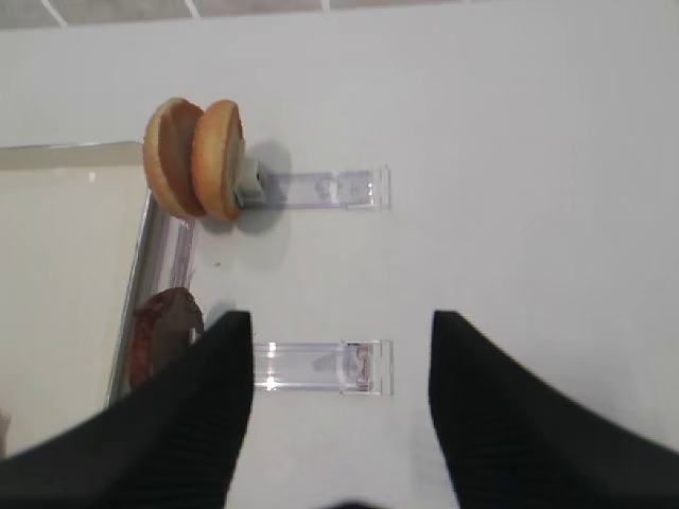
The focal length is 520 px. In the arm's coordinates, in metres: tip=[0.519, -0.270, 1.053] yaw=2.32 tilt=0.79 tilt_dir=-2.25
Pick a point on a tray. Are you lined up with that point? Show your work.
Tray: pixel (74, 255)
Spot straight below the gripper: (392, 418)
Gap right in the image ~ -0.262 m
Gap up in the image ~ 0.132 m
Image right, in the arm's axes = (cos(yaw), sin(yaw)) = (cos(2.32), sin(2.32)) = (-0.681, 0.732)
Image up, in the arm's axes = (-sin(yaw), cos(yaw)) = (-0.732, -0.681)
Move = gap right * image right + gap up * image up = -0.262 * (-0.681, 0.732) + 0.132 * (-0.732, -0.681) = (0.082, -0.282) m
Target = tip + move = (0.519, -0.270) + (0.082, -0.282) = (0.601, -0.552) m
Length of the move = sqrt(0.082**2 + (-0.282)**2) = 0.294 m
Lined up (within 0.02 m)? 0.294 >= 0.02, so no
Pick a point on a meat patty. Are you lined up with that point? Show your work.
Meat patty: pixel (162, 334)
Spot straight below the gripper: (392, 418)
Gap right in the image ~ -0.136 m
Gap up in the image ~ 0.045 m
Image right, in the arm's axes = (cos(yaw), sin(yaw)) = (cos(2.32), sin(2.32)) = (-0.681, 0.732)
Image up, in the arm's axes = (-sin(yaw), cos(yaw)) = (-0.732, -0.681)
Move = gap right * image right + gap up * image up = -0.136 * (-0.681, 0.732) + 0.045 * (-0.732, -0.681) = (0.060, -0.130) m
Target = tip + move = (0.519, -0.270) + (0.060, -0.130) = (0.579, -0.400) m
Length of the move = sqrt(0.060**2 + (-0.130)**2) = 0.143 m
Lined up (within 0.02 m)? 0.143 >= 0.02, so no
